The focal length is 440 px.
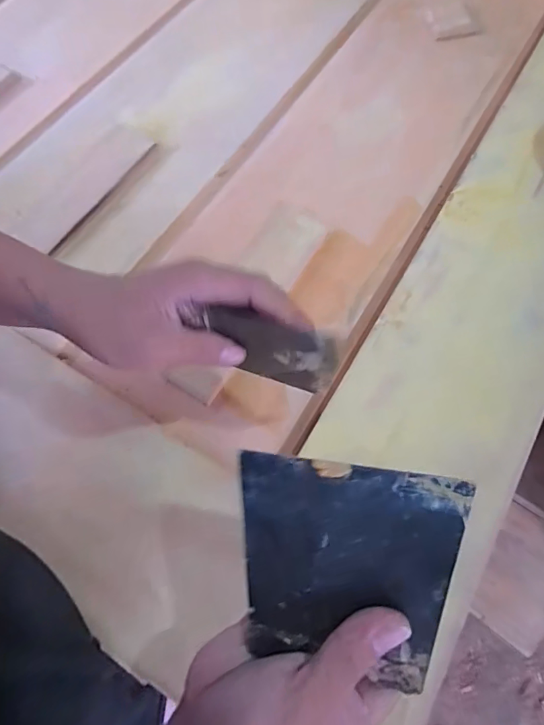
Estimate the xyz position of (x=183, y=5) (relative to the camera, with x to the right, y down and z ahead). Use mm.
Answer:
(-114, -491, 556)

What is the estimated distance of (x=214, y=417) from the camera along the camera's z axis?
403mm

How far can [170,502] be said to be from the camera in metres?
0.381

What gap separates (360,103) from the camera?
18.09 inches

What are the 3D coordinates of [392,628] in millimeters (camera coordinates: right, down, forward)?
(60, 117, 213)

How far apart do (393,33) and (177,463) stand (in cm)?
56.0

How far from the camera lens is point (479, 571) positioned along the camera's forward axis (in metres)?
0.330

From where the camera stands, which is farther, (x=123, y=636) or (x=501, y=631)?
(x=501, y=631)

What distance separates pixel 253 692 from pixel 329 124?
1.599 ft

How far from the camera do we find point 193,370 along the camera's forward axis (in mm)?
418

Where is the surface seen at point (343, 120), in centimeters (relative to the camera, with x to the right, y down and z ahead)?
(8.7, -28.4, 45.9)

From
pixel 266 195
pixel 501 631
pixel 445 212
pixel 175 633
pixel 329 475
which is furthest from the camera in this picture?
pixel 501 631

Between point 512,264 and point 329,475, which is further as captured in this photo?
point 512,264

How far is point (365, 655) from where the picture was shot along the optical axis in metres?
0.214

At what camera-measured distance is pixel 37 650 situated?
30.0cm

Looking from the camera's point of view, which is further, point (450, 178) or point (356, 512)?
point (450, 178)

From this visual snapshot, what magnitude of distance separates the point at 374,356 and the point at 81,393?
256 millimetres

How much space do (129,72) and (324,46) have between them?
24.3cm

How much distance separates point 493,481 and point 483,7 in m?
0.601

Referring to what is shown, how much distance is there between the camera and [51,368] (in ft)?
1.432

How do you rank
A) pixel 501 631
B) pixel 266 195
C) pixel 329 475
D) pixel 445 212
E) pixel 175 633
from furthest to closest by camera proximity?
1. pixel 501 631
2. pixel 266 195
3. pixel 445 212
4. pixel 175 633
5. pixel 329 475

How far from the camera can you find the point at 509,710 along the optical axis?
104.5cm

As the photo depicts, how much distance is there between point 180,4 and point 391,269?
0.486 meters
